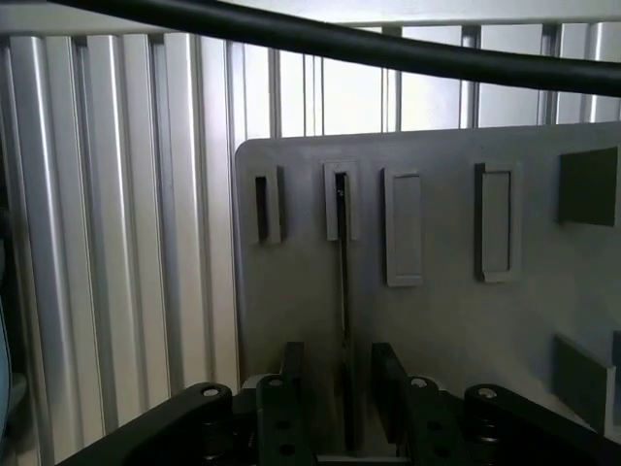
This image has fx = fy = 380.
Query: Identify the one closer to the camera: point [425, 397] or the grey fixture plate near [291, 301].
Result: Point [425, 397], it seems.
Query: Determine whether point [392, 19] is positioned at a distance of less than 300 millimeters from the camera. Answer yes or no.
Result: yes
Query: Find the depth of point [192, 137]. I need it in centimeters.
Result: Maybe 19.9 centimeters.
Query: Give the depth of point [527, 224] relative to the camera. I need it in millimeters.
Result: It's about 192 millimeters away.
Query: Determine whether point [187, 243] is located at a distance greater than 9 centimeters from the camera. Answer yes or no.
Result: yes
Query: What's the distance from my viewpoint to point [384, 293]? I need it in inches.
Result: Depth: 7.8 inches.
